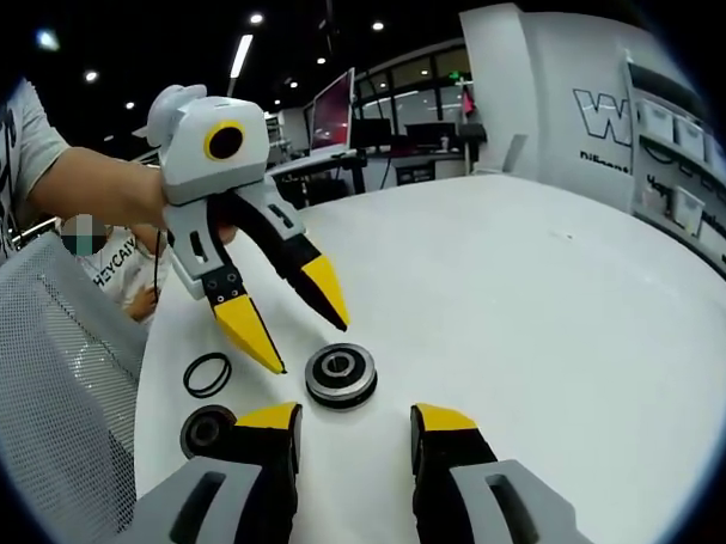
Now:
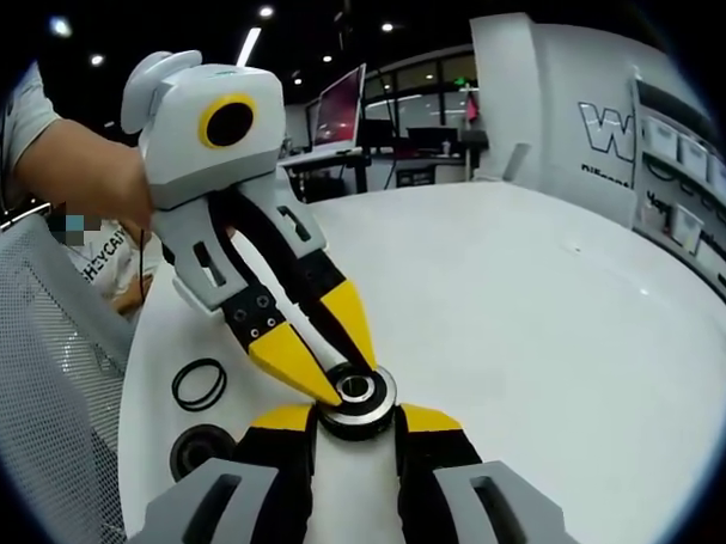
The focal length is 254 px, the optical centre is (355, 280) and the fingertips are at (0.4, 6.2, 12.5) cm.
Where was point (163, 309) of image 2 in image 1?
[175, 307]
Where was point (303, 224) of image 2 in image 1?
[287, 216]
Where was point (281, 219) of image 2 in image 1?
[271, 213]
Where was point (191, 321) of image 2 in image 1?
[200, 319]
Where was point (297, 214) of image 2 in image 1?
[283, 209]
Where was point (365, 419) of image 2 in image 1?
[345, 391]
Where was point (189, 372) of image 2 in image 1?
[199, 365]
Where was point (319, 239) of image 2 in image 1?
[300, 227]
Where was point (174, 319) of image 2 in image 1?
[184, 317]
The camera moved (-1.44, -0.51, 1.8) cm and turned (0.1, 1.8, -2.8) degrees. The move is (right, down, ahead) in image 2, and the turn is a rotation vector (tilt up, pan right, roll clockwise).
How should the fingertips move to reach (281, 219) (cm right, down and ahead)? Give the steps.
In image 1: (271, 213)
Lens distortion: too large to triangulate
Depth by eye ≈ 13.1 cm
Right of the camera ≈ -4.0 cm
Down from the camera ≈ -3.3 cm
From the fingertips = (right, down, depth) - fingertips = (-4.0, -3.3, 13.1) - (0.4, 6.2, 12.5) = (-4.4, -9.5, 0.6) cm
If I closed now, would that point be between the fingertips? no
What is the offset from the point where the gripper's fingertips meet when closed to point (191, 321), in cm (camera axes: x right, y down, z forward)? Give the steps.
In image 1: (200, 319)
Lens distortion: too large to triangulate
Depth by eye ≈ 20.0 cm
Right of the camera ≈ -15.4 cm
Down from the camera ≈ 3.8 cm
From the fingertips = (right, down, depth) - fingertips = (-15.4, 3.8, 20.0) - (0.4, 6.2, 12.5) = (-15.8, -2.4, 7.5) cm
If I closed now, would that point be between the fingertips? no
